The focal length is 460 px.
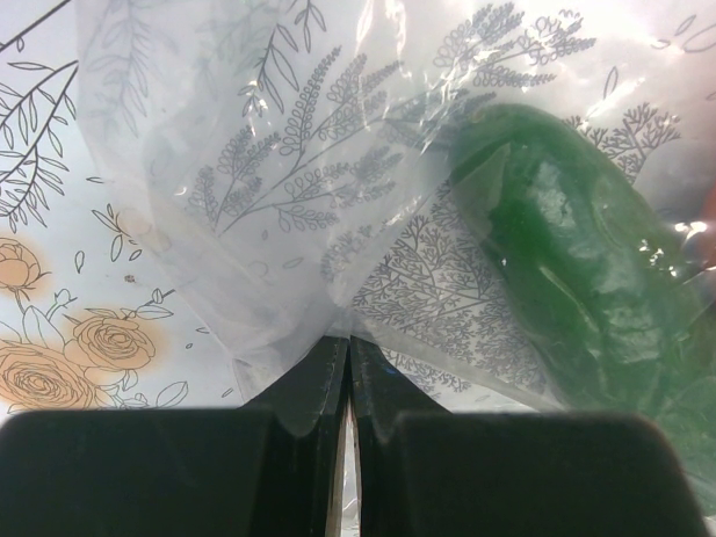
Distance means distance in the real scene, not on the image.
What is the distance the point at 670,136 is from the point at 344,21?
3.30 inches

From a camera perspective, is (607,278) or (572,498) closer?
(572,498)

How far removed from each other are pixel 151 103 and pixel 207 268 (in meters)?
0.049

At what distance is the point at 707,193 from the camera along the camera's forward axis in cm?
12.2

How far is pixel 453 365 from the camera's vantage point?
16.1cm

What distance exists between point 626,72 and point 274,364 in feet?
0.439

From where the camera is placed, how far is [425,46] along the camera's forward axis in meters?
0.101

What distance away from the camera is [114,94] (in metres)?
0.107

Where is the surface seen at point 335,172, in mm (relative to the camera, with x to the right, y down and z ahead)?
(-6, -25, 118)

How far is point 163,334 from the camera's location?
0.153 meters

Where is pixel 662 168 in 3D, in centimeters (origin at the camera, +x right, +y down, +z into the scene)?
(7.8, -2.6, 11.7)

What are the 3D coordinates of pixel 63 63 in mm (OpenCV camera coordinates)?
(-67, -47, 103)

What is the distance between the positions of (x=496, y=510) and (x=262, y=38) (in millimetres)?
102

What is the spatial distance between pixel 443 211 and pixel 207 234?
2.63 inches

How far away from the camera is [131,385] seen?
6.63 inches

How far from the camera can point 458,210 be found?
0.400ft

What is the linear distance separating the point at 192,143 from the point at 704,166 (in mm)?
131

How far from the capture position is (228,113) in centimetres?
10.9

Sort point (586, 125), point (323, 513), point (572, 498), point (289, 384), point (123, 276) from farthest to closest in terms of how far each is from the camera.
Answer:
point (123, 276)
point (586, 125)
point (289, 384)
point (323, 513)
point (572, 498)

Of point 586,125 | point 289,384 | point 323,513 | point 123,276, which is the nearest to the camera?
point 323,513

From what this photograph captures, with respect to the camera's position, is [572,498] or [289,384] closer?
[572,498]

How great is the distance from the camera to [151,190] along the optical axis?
4.77 inches
